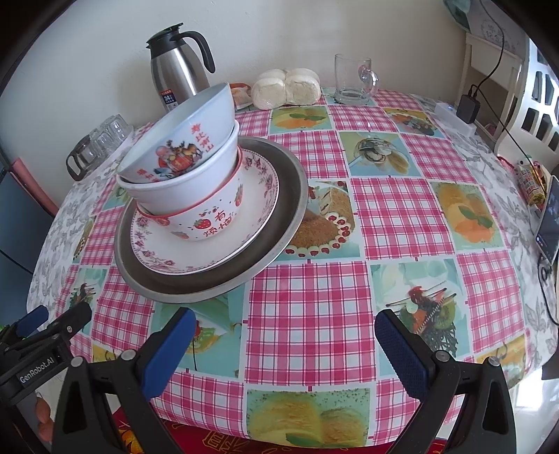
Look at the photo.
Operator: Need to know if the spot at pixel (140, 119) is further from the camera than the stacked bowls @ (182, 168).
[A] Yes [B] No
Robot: A
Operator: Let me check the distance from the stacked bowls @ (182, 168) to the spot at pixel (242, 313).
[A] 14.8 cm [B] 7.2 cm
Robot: A
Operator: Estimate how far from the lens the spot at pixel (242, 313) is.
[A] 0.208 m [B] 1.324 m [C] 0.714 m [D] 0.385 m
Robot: A
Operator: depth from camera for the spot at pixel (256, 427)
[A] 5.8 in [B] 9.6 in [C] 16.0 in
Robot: A
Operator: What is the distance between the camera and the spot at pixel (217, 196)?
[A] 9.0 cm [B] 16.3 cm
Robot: B
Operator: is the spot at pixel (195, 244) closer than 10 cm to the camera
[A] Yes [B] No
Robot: B
